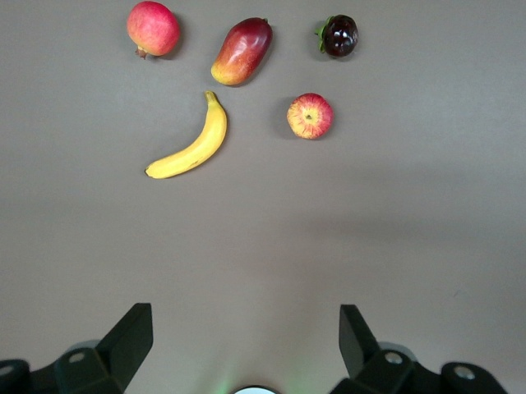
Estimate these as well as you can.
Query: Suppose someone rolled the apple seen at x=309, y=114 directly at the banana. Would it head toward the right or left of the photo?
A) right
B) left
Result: B
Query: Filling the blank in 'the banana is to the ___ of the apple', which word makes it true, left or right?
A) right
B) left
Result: B
